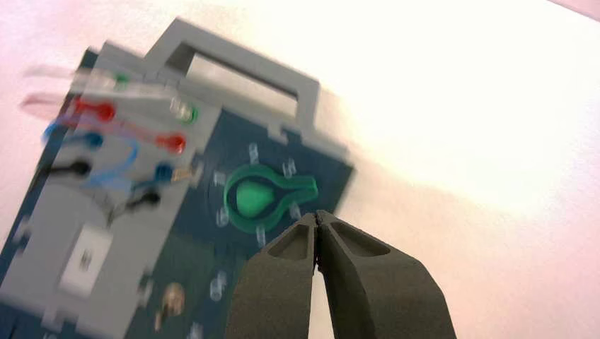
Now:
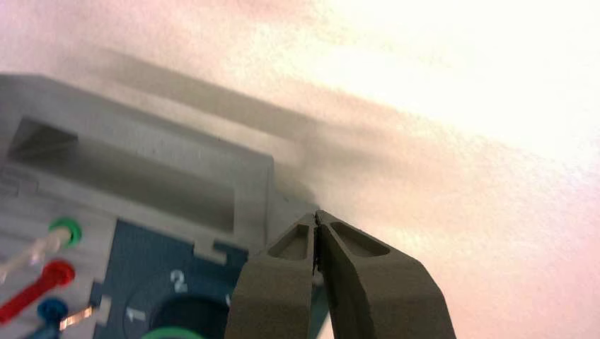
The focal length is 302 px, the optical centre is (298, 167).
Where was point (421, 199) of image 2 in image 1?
[399, 153]
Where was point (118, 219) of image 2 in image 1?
[222, 108]
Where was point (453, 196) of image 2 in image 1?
[421, 153]
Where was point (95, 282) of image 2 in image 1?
[196, 153]
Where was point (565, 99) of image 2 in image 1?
[484, 92]
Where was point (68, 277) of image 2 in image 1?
[180, 147]
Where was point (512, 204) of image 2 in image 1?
[460, 161]
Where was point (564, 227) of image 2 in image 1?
[496, 180]
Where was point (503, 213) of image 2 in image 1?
[455, 167]
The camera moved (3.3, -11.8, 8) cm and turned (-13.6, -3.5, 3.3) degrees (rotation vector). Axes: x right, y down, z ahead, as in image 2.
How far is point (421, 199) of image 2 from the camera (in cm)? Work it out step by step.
Match in image 1: (399, 153)
Lens distortion: small
With the camera's turn undone = (399, 153) rotated by (13.6, 3.5, -3.3) degrees = (422, 71)
Disparity in y = 71 - 199 = -128 px
Pixels from centre = 71 - 167 = -96 px
Depth = (focal length * move down - pixels from centre * move ahead) / disparity = (302 * (-11.8) - (-96) * 8) / (-128) = (-3563.6 - (-768)) / (-128) = -2795.6 / (-128) = 21.8 cm
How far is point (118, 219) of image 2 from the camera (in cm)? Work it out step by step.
Match in image 1: (222, 108)
Lens distortion: small
With the camera's turn undone = (222, 108) rotated by (13.6, 3.5, -3.3) degrees = (231, 34)
Disparity in y = 34 - 219 = -185 px
Pixels from centre = 34 - 167 = -133 px
Depth = (focal length * move down - pixels from centre * move ahead) / disparity = (302 * (-11.8) - (-133) * 8) / (-185) = (-3563.6 - (-1064)) / (-185) = -2499.6 / (-185) = 13.5 cm
